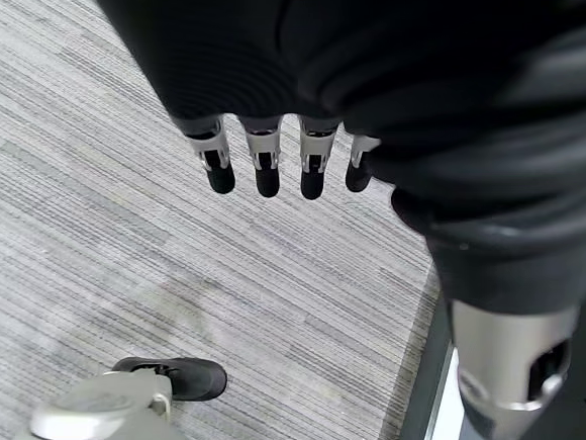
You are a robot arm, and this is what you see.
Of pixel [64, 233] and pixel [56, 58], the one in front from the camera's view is pixel [64, 233].
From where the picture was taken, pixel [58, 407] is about 235 mm away.
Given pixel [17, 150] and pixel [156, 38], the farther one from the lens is pixel [17, 150].
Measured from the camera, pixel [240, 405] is 565 mm away.
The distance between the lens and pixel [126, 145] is 666 mm.
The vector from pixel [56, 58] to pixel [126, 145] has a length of 240 mm.
